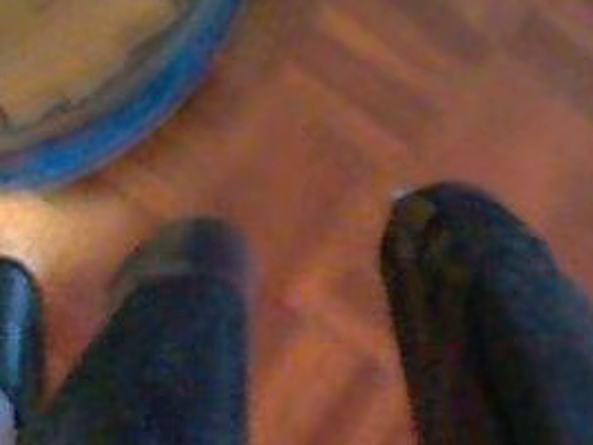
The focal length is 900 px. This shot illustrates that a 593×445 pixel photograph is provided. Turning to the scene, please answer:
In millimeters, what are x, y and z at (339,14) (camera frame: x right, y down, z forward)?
(32, -154, 683)

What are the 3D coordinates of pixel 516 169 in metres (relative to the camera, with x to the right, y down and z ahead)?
(0.174, -0.040, 0.712)

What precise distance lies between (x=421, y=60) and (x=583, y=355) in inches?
25.58

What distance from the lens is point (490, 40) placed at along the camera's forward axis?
2.313 feet

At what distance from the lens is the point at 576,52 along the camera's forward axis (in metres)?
0.718

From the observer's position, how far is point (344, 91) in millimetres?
684

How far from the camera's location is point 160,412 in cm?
6.2

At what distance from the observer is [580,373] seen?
0.062 meters

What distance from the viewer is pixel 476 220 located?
0.267ft

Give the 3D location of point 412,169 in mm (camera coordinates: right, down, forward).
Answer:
(89, -39, 694)

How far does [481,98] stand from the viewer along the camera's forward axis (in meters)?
0.704

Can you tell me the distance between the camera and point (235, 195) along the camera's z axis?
2.193 feet

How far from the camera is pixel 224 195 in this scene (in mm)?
667
